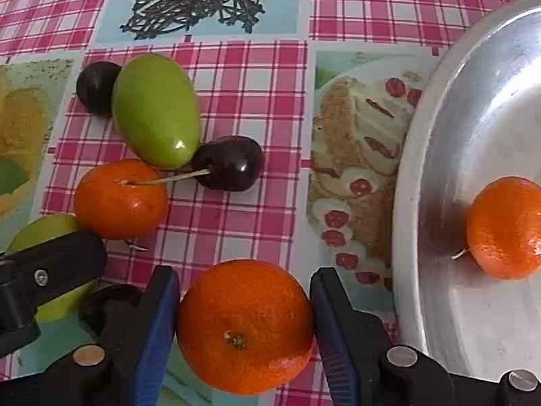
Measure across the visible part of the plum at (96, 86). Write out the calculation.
Physical size: about 2.5 cm
Endpoints: (91, 113), (102, 61)
Size in pixels = sqrt((102 - 91)^2 + (113 - 61)^2) = 53 px
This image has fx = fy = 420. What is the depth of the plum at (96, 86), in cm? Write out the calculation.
Distance = focal length * physical size / size in pixels = 420 * 2.5 / 53 = 19.8 cm
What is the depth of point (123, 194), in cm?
14.8
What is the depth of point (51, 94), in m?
0.212
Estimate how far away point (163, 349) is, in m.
0.096
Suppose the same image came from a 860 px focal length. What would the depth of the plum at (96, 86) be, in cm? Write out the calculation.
Distance = focal length * physical size / size in pixels = 860 * 2.5 / 53 = 40.6 cm
